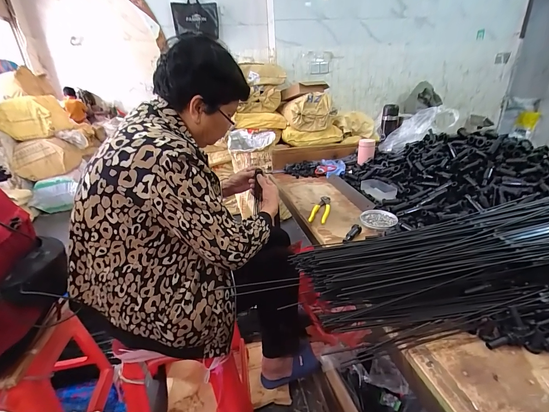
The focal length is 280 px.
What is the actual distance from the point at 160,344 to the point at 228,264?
27.4cm

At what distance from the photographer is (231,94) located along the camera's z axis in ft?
2.293

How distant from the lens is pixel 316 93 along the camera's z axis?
208.0 cm

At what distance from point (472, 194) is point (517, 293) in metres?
0.342

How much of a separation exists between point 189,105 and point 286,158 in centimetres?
61.9

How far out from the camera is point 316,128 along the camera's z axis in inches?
84.48

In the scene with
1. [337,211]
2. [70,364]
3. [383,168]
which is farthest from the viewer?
[70,364]

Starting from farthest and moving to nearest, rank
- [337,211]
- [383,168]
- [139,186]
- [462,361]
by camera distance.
1. [383,168]
2. [337,211]
3. [139,186]
4. [462,361]

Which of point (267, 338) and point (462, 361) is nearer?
point (462, 361)

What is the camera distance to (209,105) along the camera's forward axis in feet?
2.293

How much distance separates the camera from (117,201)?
0.605m

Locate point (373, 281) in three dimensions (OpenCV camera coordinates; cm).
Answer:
(23.1, 17.6, 65.0)

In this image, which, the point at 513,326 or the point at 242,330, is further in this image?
the point at 242,330

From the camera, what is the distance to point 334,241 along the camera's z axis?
677mm

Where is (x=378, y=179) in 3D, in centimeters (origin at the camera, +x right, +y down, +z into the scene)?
(33.7, -8.7, 90.5)

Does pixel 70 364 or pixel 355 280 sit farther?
pixel 70 364

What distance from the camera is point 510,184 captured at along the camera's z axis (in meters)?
0.698

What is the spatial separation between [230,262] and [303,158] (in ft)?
2.298

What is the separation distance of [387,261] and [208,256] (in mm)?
407

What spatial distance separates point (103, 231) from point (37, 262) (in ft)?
0.791

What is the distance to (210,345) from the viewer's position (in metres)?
0.741

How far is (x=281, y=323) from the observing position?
1252 mm

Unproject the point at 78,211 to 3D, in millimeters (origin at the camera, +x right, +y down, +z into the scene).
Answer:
(-440, 13, 630)
